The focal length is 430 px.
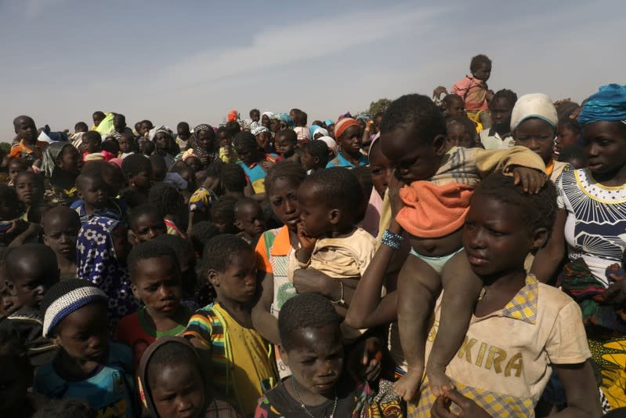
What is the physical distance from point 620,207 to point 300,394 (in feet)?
7.23

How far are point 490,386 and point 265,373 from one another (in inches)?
55.3

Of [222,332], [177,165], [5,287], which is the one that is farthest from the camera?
[177,165]

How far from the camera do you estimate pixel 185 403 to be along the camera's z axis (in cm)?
217

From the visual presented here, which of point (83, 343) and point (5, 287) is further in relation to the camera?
point (5, 287)

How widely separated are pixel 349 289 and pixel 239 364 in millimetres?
822

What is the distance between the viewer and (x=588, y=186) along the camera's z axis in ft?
9.11

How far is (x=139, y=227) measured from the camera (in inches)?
155

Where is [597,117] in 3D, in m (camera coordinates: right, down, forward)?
(1.74, -0.56, 2.64)

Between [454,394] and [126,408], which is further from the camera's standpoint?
[126,408]

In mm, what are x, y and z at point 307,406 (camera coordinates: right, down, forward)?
(-27, 987, 2152)

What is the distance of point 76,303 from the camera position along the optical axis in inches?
94.7

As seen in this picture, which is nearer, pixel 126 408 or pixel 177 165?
pixel 126 408

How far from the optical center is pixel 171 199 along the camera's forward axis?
16.0 ft

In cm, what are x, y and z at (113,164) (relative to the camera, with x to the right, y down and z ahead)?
(-231, -52, 501)

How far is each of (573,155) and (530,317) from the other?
10.7 ft

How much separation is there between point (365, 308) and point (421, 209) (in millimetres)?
565

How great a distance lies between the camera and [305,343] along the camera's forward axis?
7.04ft

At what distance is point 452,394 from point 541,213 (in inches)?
32.0

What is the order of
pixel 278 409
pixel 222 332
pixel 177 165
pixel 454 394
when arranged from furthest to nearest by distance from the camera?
pixel 177 165 → pixel 222 332 → pixel 278 409 → pixel 454 394

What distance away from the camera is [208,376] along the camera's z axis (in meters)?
2.46

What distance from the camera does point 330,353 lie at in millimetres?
2137

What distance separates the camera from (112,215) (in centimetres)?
432
